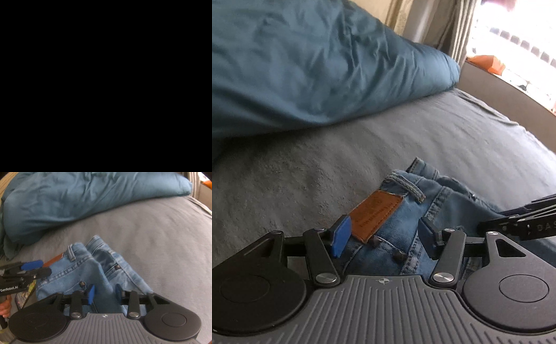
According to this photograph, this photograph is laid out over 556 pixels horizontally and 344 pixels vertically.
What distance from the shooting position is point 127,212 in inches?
12.47

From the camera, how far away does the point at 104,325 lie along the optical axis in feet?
0.16

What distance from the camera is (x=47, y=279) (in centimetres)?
16.4

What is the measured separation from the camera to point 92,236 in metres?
0.28

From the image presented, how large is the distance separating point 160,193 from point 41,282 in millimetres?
556

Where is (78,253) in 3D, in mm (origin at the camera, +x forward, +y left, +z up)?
(185, 53, 18)

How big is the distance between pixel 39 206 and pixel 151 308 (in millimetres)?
411

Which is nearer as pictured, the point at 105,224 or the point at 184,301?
the point at 184,301

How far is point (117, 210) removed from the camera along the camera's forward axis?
1.106 ft

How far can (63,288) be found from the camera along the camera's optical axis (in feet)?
0.52

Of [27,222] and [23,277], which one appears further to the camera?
[27,222]

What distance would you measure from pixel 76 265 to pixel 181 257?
0.24 meters

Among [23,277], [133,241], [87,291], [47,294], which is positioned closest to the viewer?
[87,291]

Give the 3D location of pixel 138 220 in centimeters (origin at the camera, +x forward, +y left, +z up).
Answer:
(28.5, -10.3, 13.9)

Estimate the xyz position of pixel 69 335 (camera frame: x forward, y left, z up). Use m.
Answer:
(0.039, 0.019, -0.037)

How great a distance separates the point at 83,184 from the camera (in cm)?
28.5

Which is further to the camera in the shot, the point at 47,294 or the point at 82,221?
the point at 82,221

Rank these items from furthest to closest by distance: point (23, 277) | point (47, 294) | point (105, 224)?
point (105, 224) > point (47, 294) > point (23, 277)

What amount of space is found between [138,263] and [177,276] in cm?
9.3

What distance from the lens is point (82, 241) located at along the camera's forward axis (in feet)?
0.92

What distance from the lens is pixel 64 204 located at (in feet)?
0.94

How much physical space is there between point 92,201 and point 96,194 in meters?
0.03

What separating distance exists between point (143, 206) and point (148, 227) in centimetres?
14.1
